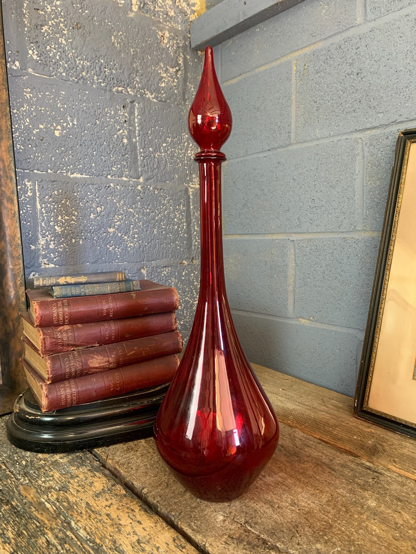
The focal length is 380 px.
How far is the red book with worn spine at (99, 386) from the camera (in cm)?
59.7
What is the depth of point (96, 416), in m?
0.58
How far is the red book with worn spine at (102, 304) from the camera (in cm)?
60.4
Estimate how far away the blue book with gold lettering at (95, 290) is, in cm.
61.6
